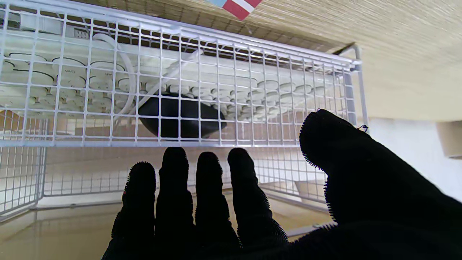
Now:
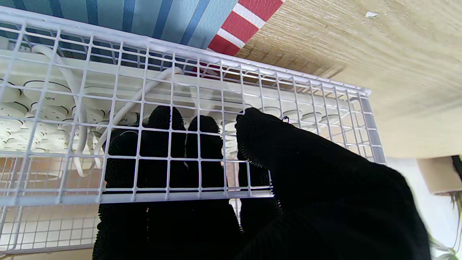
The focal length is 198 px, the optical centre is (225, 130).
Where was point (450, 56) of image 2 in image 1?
out of view
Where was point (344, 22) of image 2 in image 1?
out of view
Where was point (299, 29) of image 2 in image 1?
out of view
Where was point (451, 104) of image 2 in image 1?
out of view
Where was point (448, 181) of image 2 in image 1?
out of view
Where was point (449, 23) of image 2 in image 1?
out of view
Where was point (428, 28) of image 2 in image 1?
out of view
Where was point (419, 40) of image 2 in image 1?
out of view
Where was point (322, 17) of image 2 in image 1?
out of view
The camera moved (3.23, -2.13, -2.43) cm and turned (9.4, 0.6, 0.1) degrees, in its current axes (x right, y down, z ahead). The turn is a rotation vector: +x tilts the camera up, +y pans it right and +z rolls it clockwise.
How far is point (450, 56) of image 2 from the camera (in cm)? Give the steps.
Same point in image 1: out of view, so can't triangulate
Estimated depth ≈ 16.0 cm
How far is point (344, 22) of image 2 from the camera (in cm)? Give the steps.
Same point in image 1: out of view, so can't triangulate
Estimated depth ≈ 12.4 cm
